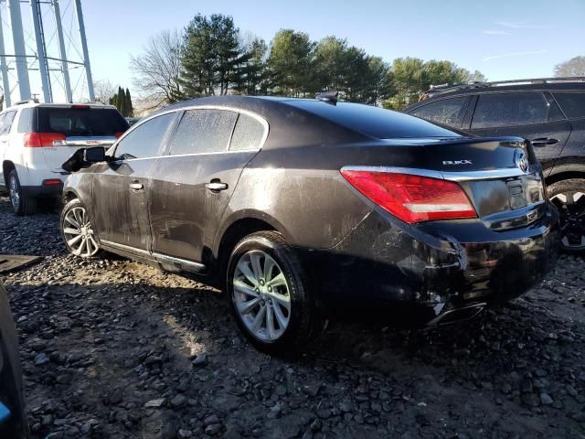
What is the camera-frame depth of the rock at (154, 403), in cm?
231.6
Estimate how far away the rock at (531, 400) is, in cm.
232.0
